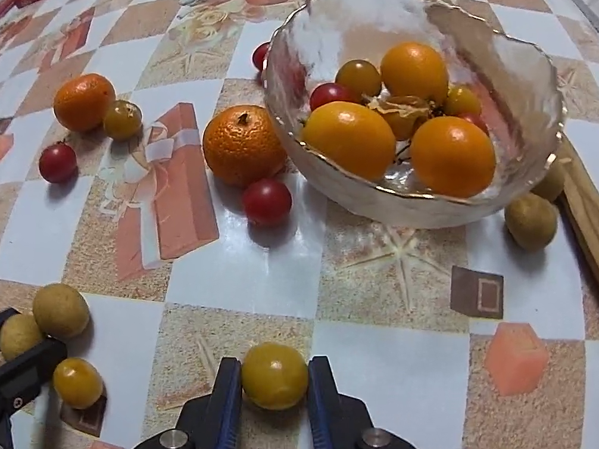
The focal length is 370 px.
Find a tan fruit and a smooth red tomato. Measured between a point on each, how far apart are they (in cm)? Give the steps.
Tan fruit: pixel (61, 312), depth ≈ 13.7 cm
Smooth red tomato: pixel (266, 199), depth ≈ 14.3 cm
Difference across the image ≈ 9.9 cm
Depth difference = 14.3 - 13.7 = 0.6 cm
Distance = √(difference across the image² + depth difference²) = √(9.9² + 0.6²) = 9.9 cm
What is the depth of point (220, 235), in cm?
15.8
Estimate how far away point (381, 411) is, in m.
0.125
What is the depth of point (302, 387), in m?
0.112
